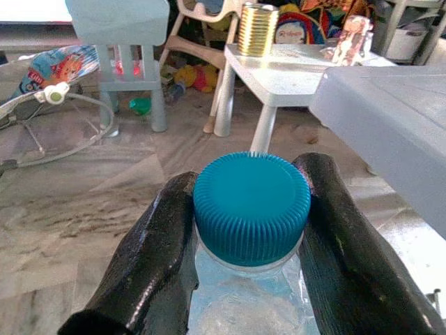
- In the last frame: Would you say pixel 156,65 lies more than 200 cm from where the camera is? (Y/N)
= N
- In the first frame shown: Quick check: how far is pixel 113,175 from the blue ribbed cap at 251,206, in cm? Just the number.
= 119.5
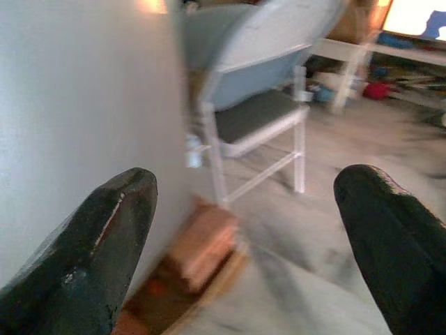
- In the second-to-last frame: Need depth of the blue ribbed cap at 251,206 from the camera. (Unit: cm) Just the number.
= 6.9
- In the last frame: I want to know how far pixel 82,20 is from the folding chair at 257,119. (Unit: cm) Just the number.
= 58.8
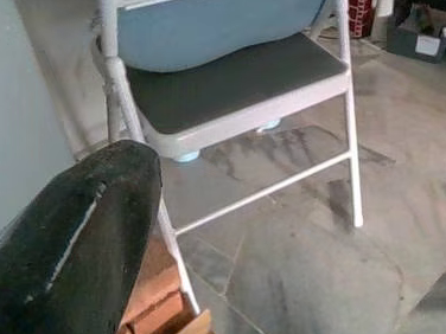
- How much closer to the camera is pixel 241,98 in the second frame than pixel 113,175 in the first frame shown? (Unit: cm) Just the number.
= 27.9
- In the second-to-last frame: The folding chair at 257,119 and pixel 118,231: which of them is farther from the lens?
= folding chair at 257,119
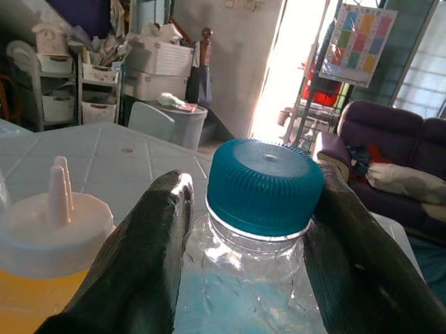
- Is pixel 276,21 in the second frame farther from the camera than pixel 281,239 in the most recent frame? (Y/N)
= Y
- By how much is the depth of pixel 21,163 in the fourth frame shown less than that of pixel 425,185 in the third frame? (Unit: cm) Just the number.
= 67.7
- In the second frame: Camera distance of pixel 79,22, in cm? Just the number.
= 33.3
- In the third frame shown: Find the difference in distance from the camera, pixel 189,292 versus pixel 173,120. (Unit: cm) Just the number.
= 14.2
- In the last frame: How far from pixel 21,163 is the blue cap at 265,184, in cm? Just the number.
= 51.4
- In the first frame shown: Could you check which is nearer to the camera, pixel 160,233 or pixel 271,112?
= pixel 160,233
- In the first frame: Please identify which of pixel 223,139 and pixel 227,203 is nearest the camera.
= pixel 227,203
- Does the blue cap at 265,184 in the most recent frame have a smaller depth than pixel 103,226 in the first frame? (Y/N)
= Y
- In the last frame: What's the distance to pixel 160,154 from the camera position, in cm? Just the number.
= 61.5
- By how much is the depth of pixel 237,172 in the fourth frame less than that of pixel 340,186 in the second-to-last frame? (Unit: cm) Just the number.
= 108.2
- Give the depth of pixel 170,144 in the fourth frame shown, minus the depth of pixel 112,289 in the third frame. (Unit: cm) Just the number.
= 60.4
